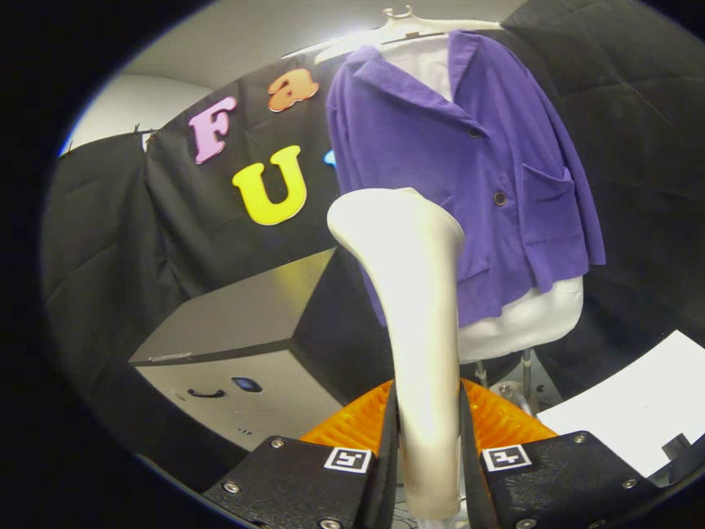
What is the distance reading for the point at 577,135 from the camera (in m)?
0.529

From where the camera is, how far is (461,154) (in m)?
0.295

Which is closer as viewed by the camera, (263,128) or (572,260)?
(572,260)

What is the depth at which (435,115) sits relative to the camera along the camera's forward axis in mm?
287

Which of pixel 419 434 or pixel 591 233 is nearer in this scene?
pixel 419 434

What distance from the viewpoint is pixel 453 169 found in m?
0.304

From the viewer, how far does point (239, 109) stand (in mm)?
838

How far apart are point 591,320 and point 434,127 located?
3.380ft

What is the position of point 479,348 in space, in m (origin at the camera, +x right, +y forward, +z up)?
(0.197, 0.374, -0.157)

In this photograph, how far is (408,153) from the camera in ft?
1.027

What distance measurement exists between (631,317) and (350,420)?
3.242ft

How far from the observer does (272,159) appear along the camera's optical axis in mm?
889

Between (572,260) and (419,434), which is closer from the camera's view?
(419,434)

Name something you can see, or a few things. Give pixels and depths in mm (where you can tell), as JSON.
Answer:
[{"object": "cream-white garment steamer", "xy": [414, 291], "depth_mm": 123}, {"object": "white garment", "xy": [528, 320], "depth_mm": 331}, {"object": "purple jacket", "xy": [483, 177], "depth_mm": 295}, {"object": "pale hanger", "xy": [405, 28]}]

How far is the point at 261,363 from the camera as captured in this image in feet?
1.036

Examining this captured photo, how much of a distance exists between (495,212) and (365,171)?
0.183m

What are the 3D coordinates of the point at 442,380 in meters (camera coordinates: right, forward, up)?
(0.039, 0.108, -0.062)

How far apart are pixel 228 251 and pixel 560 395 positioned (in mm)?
1626
